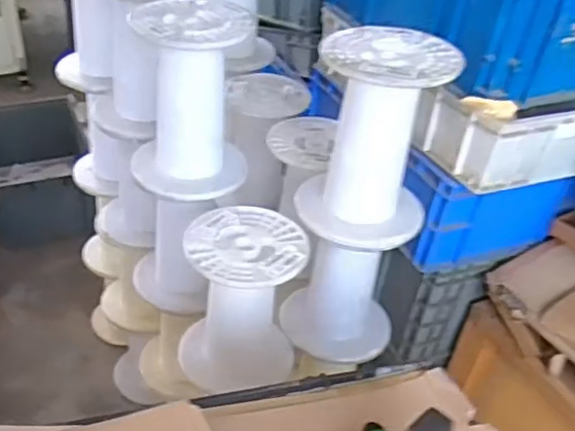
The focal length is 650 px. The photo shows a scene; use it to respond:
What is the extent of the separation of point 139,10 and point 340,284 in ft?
1.985

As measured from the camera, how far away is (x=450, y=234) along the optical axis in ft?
4.691

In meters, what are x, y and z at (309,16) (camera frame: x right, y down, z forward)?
(0.046, -0.495, 1.735)

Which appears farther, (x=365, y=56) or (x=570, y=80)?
(x=570, y=80)

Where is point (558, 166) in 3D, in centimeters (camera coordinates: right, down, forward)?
(51.4, -8.8, 133.9)

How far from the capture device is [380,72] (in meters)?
0.973

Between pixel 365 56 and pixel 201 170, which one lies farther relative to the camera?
pixel 201 170

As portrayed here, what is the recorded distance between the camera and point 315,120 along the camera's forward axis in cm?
143.2

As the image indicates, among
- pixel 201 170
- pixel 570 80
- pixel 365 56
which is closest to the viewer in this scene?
pixel 365 56

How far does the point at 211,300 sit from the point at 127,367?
78.8cm

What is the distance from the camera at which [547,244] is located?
1.541m

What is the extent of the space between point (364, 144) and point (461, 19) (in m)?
0.357

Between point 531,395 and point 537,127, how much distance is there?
0.614 meters

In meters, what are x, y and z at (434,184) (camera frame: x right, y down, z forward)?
(0.288, -0.056, 1.352)

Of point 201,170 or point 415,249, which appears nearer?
point 201,170

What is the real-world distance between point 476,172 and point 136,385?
43.33 inches

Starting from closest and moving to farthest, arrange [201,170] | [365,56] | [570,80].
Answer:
[365,56], [201,170], [570,80]

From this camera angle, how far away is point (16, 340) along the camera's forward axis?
2066 millimetres

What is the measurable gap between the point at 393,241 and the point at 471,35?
0.399 m

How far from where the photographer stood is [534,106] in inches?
52.12

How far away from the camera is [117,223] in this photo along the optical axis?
1.511m

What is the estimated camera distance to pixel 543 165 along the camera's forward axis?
1314 millimetres

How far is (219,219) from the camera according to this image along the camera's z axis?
44.68 inches
